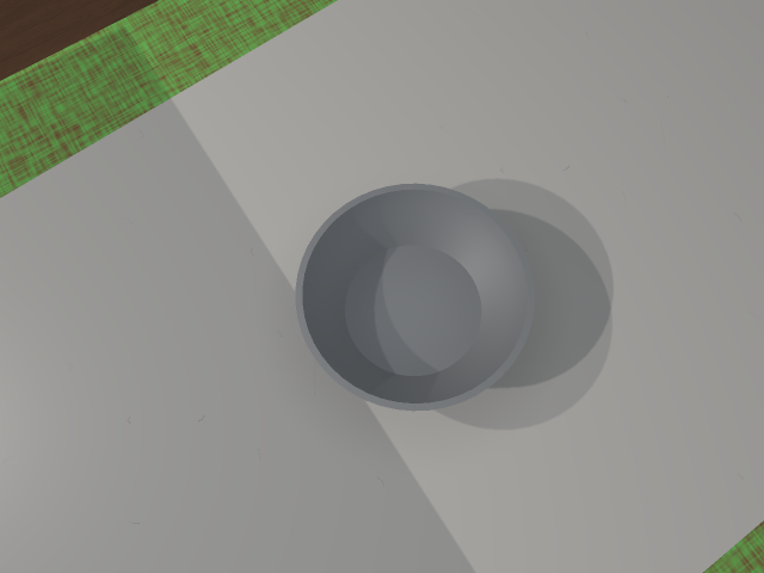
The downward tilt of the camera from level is 71 degrees.
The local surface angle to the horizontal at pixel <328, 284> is 55 degrees.
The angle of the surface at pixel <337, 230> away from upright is 27 degrees.
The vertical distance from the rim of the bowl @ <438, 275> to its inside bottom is 3.0 centimeters.
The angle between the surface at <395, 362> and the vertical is 90 degrees.
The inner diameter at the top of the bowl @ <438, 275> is 11.0 centimeters.
